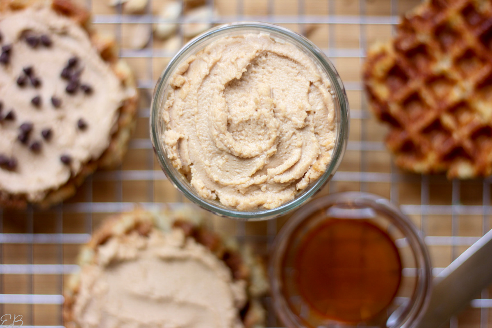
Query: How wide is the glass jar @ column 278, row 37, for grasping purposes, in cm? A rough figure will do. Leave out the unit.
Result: 8
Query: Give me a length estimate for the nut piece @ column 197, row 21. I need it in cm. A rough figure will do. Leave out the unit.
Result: 2
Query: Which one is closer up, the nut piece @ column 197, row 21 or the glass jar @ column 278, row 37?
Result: glass jar
